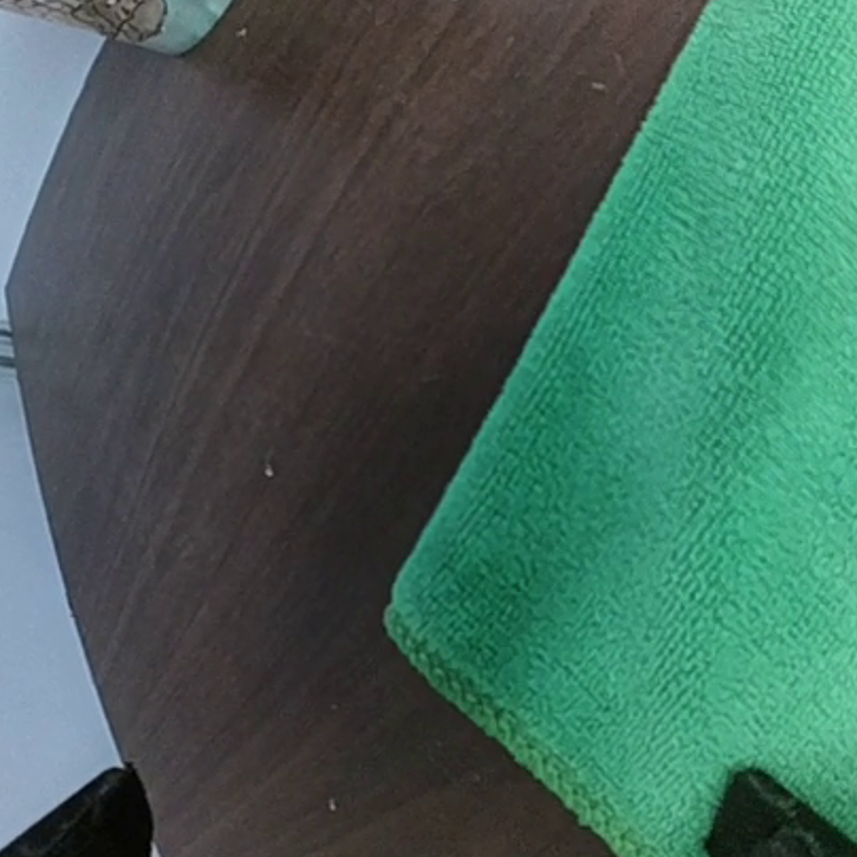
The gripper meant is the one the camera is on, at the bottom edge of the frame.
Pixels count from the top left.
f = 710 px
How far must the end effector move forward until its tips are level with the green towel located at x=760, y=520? Approximately 1.6cm.
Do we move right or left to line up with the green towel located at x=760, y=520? It's right for the green towel located at x=760, y=520.
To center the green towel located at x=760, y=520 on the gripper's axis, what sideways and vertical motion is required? Shift 4.5cm right and 4.1cm up.
